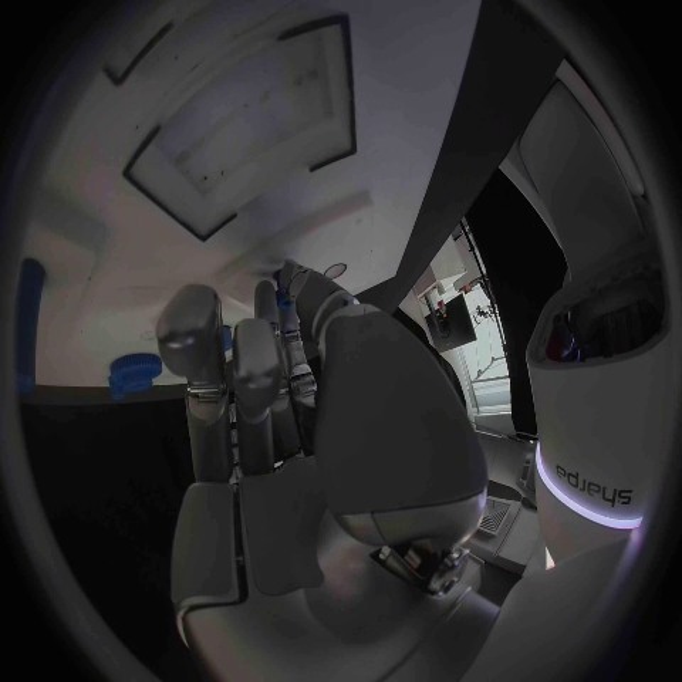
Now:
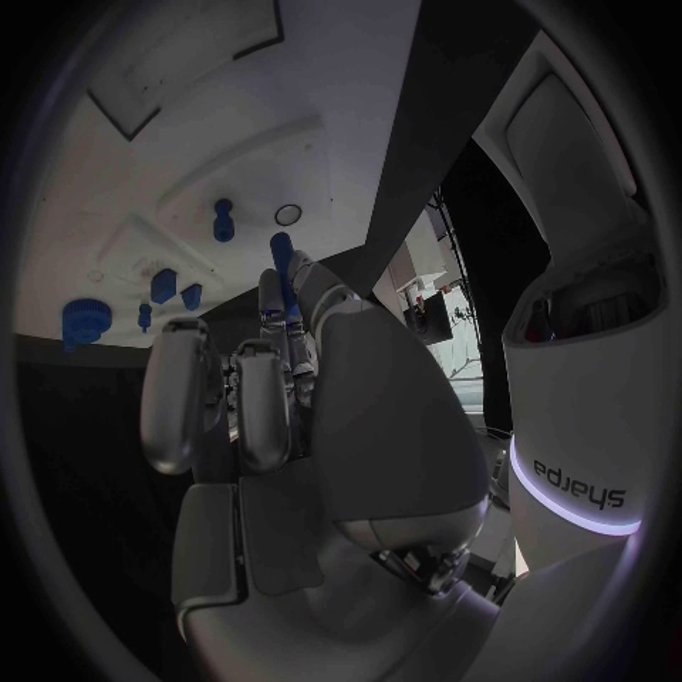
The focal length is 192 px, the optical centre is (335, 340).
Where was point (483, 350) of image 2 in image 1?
[508, 350]
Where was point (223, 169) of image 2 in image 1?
[282, 246]
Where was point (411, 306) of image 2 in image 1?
[432, 311]
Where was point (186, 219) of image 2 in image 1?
[243, 286]
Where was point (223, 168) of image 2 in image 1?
[282, 245]
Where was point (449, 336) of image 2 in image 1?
[473, 337]
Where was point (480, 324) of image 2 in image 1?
[504, 323]
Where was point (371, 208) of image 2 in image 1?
[404, 248]
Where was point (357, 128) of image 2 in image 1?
[398, 194]
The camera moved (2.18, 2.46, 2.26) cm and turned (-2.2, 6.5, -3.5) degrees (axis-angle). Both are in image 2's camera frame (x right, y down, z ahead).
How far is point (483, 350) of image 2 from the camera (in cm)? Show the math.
Same point in image 1: (508, 350)
Lens distortion: too large to triangulate
Estimated depth ≈ 107.3 cm
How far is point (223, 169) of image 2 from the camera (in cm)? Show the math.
Same point in image 1: (282, 246)
Lens distortion: too large to triangulate
Estimated depth ≈ 8.1 cm
